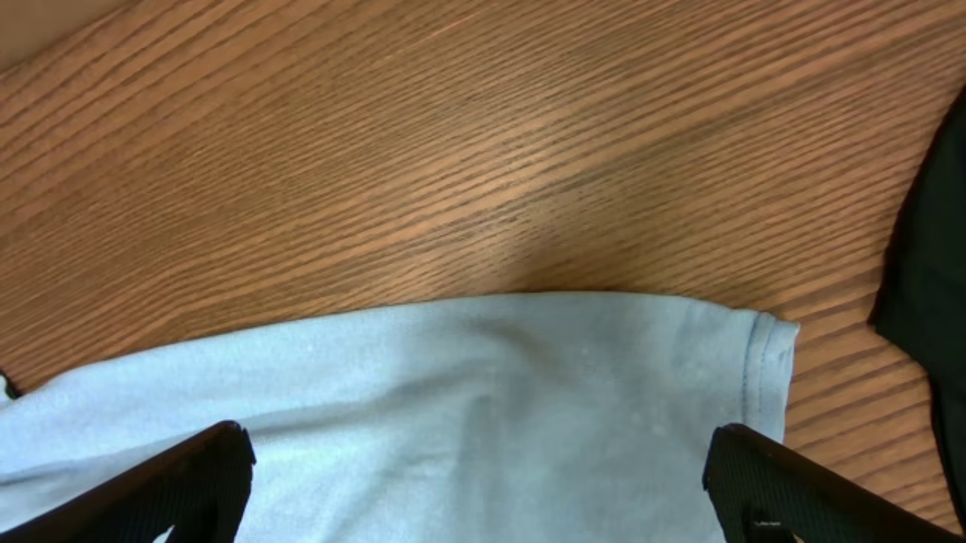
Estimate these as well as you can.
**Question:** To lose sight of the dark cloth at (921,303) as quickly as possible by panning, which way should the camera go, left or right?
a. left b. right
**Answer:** a.

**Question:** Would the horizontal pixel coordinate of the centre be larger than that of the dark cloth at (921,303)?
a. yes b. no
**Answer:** b.

